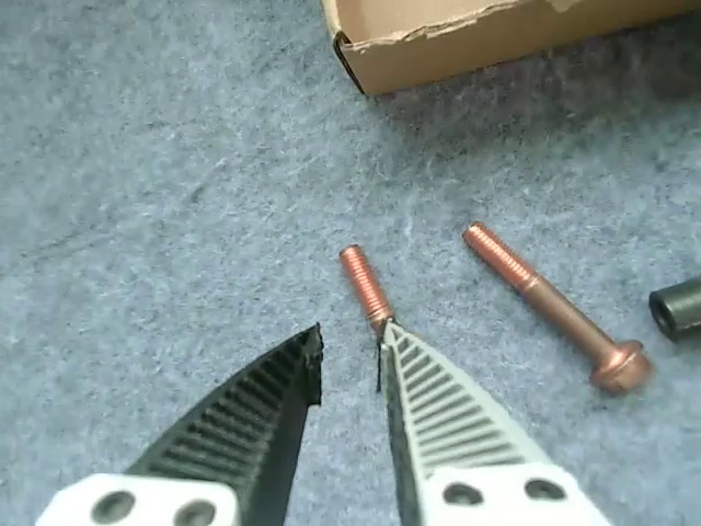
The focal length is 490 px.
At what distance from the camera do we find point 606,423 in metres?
0.17

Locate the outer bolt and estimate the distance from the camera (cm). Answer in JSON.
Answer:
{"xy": [364, 287], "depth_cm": 18.5}

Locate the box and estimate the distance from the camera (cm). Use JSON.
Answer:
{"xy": [438, 49], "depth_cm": 14.8}

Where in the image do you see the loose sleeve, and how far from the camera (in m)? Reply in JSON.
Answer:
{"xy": [679, 308], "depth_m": 0.154}

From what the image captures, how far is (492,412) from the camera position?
93 mm

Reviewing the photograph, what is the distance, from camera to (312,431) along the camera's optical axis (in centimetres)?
19.7

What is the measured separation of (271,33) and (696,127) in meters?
0.16

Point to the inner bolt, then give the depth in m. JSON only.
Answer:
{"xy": [542, 308], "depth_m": 0.168}

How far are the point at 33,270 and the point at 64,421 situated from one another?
7.0 cm

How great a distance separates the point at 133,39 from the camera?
211mm

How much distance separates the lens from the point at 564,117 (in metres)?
0.17

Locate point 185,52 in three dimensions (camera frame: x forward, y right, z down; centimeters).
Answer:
(20.6, -6.8, -8.7)

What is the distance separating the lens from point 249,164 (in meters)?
0.20

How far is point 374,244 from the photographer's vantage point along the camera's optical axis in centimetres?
18.9

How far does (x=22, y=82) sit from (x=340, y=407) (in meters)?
0.20

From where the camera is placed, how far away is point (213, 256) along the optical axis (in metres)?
0.20

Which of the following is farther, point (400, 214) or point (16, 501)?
point (16, 501)

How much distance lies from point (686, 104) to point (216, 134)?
6.75 inches

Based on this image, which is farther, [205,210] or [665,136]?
[205,210]

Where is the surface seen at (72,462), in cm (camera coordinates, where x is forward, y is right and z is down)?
(22.4, -12.5, 9.1)
